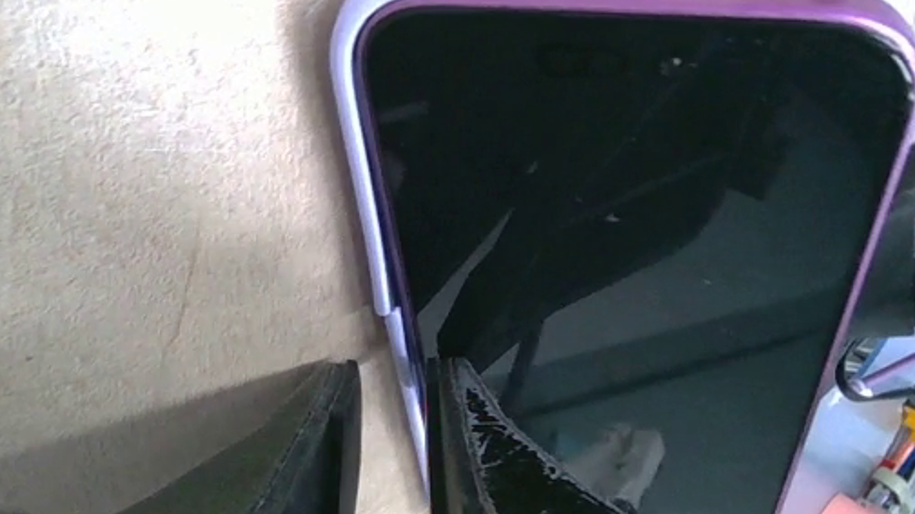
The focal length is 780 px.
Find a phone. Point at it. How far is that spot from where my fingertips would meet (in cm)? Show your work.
Where the fingertips would meet: pixel (395, 374), depth ≈ 14.8 cm
Phone: pixel (630, 133), depth ≈ 11.3 cm
Forward = object depth - fingertip depth = 11.3 - 14.8 = -3.5 cm
Right of the fingertips ≈ 3.6 cm
Down from the fingertips ≈ -4.1 cm
Distance = √(forward² + right² + down²) = √((-3.5)² + 3.6² + (-4.1)²) = 6.5 cm
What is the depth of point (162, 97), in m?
0.100
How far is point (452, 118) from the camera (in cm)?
11.3
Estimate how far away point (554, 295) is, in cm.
13.6
